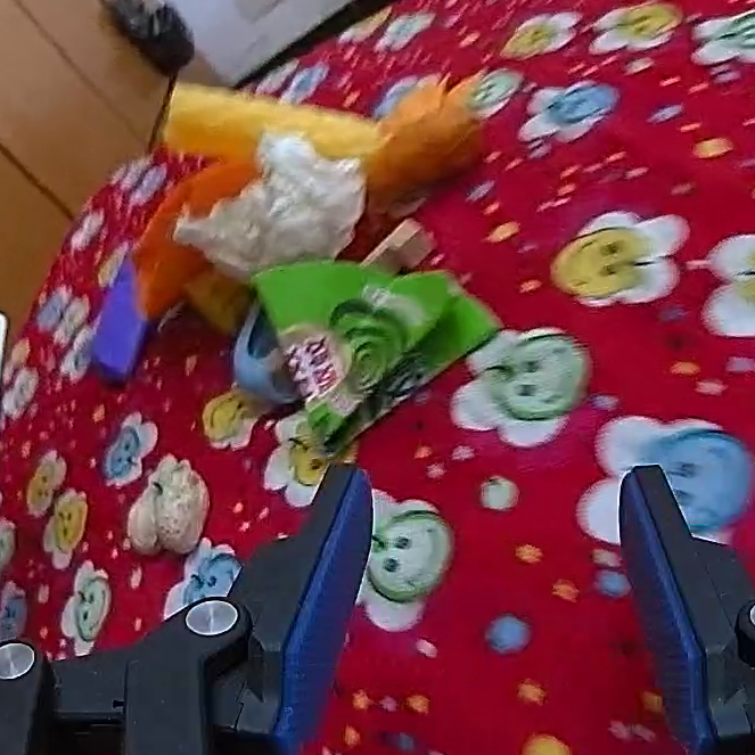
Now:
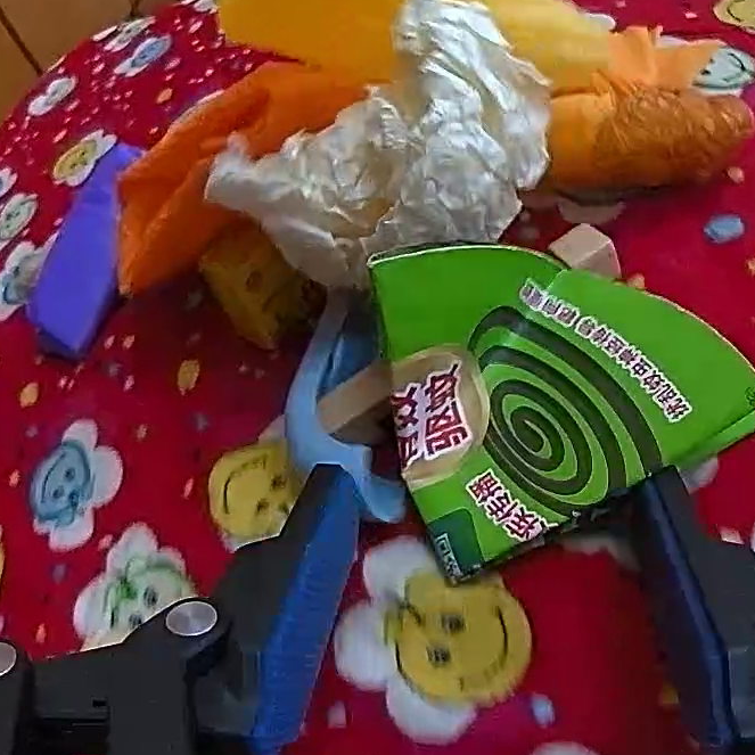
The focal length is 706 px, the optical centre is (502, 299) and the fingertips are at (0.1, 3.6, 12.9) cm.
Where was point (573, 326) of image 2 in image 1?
[380, 300]
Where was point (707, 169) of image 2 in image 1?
[465, 163]
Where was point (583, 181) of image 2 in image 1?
[396, 191]
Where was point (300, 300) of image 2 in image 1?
[245, 299]
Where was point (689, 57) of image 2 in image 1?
[464, 91]
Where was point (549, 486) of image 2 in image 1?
[365, 384]
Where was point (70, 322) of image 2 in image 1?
[119, 359]
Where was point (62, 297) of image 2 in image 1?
[111, 346]
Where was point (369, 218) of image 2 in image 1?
[258, 251]
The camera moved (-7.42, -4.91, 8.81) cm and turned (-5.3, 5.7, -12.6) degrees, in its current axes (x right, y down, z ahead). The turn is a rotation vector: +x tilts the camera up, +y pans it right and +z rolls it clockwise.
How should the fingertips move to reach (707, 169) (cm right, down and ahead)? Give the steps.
Match in image 1: (465, 163)
Lens distortion: small
Corrected for the turn = (465, 163) rotated by (5.3, -5.7, 12.6) degrees = (432, 80)
Shift in x = 432 - 707 = -275 px
Pixels from centre = 432 - 502 = -70 px
Depth = (focal length * move right - pixels from centre * move ahead) / shift = (706 * (-7.42) - (-70) * 8.81) / (-275) = (-5238.52 - (-616.7)) / (-275) = -4621.82 / (-275) = 16.8 cm
Right of the camera ~ 5.1 cm
Down from the camera ~ -3.2 cm
From the fingertips = (right, down, depth) - fingertips = (5.1, -3.2, 16.8) - (0.1, 3.6, 12.9) = (5.0, -6.8, 3.9) cm
Is that point where the fingertips would close? no
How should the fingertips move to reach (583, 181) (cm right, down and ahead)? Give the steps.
Match in image 1: (396, 191)
Lens distortion: small
Corrected for the turn = (396, 191) rotated by (5.3, -5.7, 12.6) degrees = (355, 91)
Shift in x = 355 - 583 = -228 px
Pixels from centre = 355 - 502 = -147 px
Depth = (focal length * move right - pixels from centre * move ahead) / shift = (706 * (-7.42) - (-147) * 8.81) / (-228) = (-5238.52 - (-1295.07)) / (-228) = -3943.45 / (-228) = 17.3 cm
Right of the camera = (x - centre x) * depth / focal length = (583 - 502) * 17.3 / 706 = 2.0 cm
Down from the camera = (y - centre y) * depth / focal length = (181 - 299) * 17.3 / 706 = -2.9 cm
From the fingertips = (right, down, depth) - fingertips = (2.0, -2.9, 17.3) - (0.1, 3.6, 12.9) = (1.9, -6.5, 4.4) cm
Is that point where the fingertips would close? no
